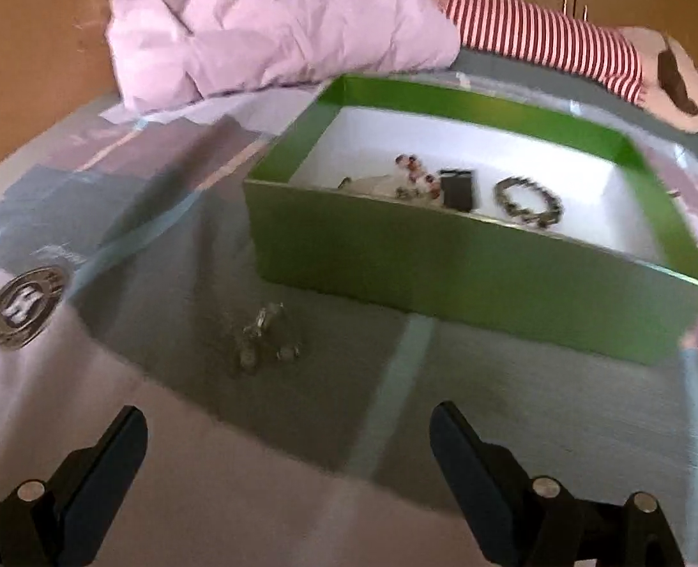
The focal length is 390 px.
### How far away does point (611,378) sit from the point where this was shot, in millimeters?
189

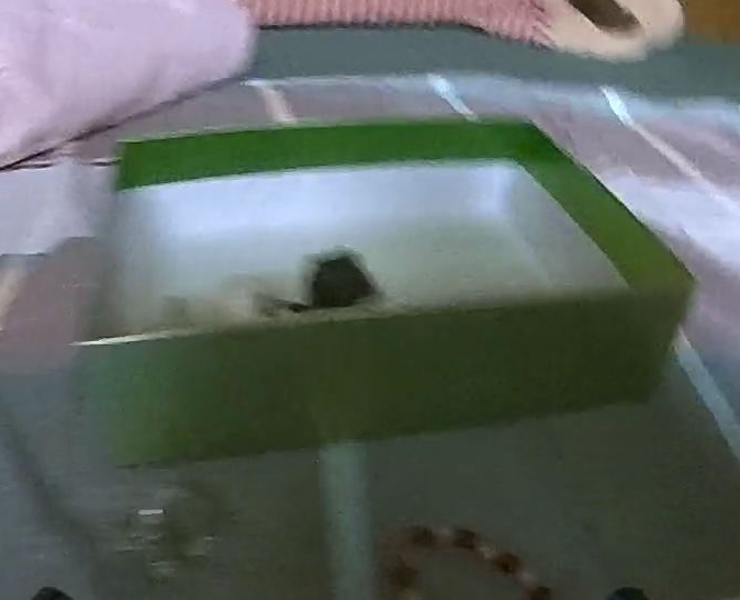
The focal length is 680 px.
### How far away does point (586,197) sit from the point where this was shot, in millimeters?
388

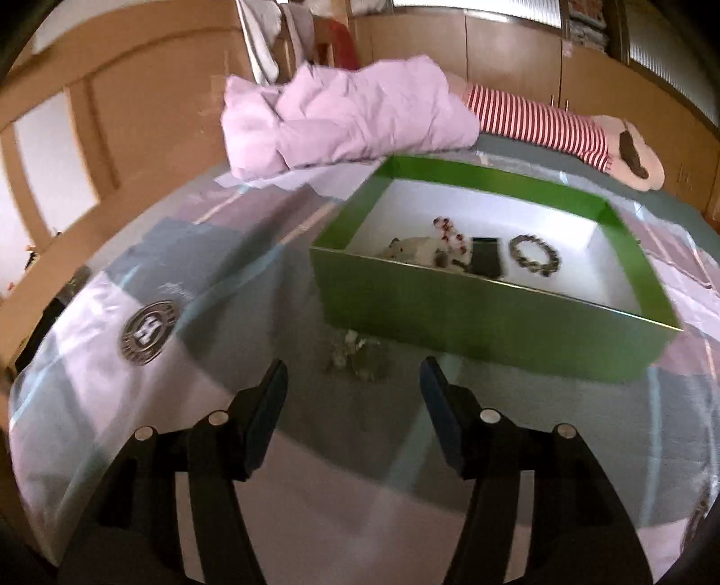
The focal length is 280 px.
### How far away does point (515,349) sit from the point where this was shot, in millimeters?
154

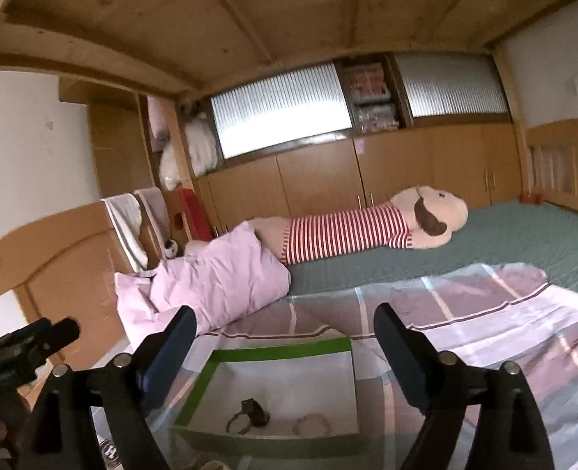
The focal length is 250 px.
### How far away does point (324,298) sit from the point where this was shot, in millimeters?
711

